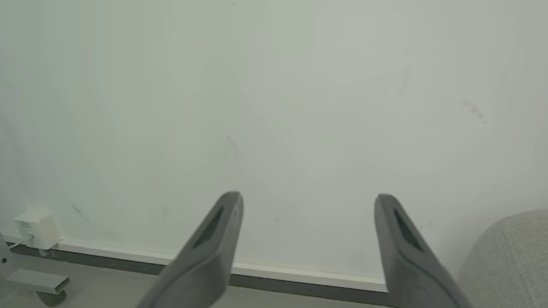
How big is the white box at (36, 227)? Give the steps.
Real size ≈ 10.8 cm
Endpoints: (29, 210), (44, 248)
Size in the image = √((44 − 29)² + (248 − 210)²) = 41 px
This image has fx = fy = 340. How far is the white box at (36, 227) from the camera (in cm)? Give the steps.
Distance from the camera = focal length × real size ÷ size in the image = 340 × 10.8 ÷ 41 = 89.6 cm
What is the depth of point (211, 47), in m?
0.57
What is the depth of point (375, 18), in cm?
49.6
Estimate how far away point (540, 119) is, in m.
0.50
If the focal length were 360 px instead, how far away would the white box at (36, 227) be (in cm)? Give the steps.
Distance from the camera = focal length × real size ÷ size in the image = 360 × 10.8 ÷ 41 = 94.8 cm
